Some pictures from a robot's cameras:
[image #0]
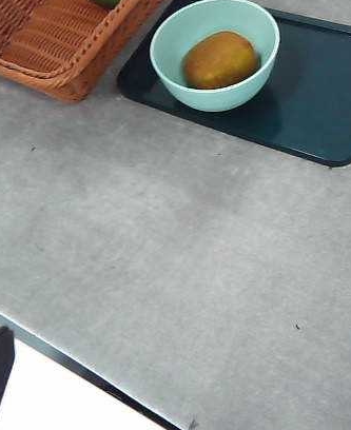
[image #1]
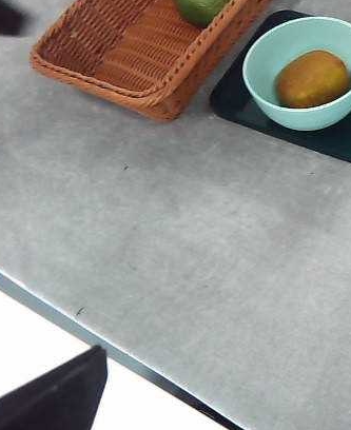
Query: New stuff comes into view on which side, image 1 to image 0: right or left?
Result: right
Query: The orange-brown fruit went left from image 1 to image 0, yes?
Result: yes
